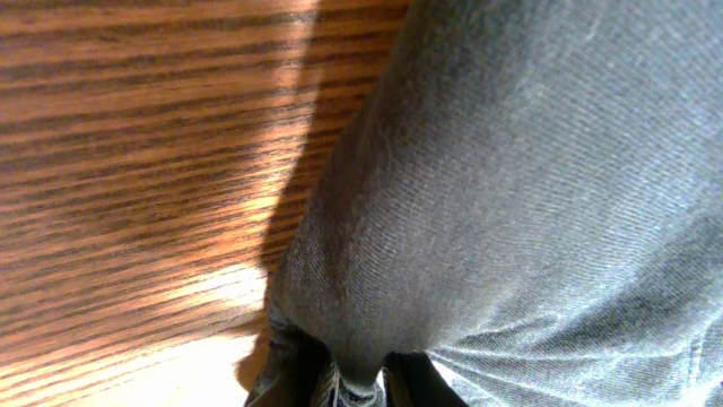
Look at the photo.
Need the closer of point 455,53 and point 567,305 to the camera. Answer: point 455,53
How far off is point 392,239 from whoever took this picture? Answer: 0.075 m
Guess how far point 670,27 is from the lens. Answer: 0.066 m
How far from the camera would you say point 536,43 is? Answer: 0.062 m
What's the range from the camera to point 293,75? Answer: 0.062 m
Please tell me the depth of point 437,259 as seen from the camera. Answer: 0.082 m
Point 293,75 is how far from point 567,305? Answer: 0.095 m
